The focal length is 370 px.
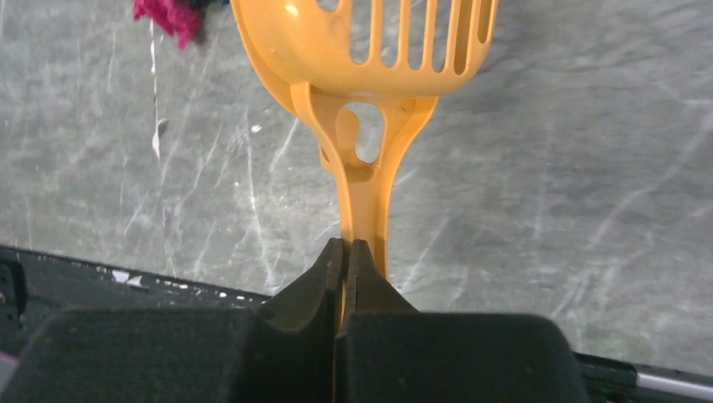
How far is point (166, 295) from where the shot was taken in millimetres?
319

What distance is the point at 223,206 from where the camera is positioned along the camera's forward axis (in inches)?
11.32

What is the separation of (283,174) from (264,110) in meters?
0.048

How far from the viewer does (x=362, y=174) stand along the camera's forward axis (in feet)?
0.448

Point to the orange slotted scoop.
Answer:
[375,50]

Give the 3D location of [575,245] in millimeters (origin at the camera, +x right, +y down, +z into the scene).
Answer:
(141, 30, 241)

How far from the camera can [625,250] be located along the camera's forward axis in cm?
23.5

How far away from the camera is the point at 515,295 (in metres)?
0.256

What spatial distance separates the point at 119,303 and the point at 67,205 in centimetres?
9.9

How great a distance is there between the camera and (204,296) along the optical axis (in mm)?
310

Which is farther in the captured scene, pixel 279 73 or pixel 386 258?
pixel 386 258

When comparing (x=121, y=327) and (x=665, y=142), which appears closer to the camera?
(x=121, y=327)

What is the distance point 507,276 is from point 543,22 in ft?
0.540

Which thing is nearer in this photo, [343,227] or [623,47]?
[343,227]

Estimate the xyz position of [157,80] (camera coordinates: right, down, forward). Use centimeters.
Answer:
(-15.6, -9.1, 27.4)

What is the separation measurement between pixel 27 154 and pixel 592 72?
1.457 feet

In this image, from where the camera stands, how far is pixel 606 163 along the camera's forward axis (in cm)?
22.6

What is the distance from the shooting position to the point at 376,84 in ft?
0.366
